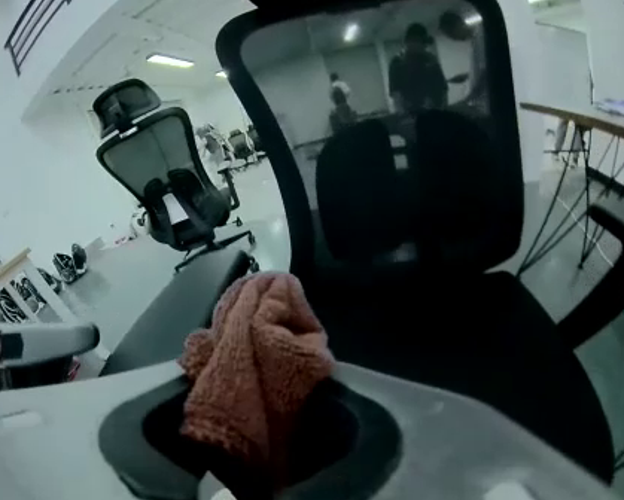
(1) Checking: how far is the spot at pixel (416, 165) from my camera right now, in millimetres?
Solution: 349 mm
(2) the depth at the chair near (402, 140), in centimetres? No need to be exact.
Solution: 34 cm
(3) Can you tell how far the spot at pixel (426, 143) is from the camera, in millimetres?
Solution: 335 mm
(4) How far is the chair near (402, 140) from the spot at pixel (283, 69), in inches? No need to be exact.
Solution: 9 in
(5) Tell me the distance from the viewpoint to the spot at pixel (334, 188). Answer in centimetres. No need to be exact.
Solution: 37 cm
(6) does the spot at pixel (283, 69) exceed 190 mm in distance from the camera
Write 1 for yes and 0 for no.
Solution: 1
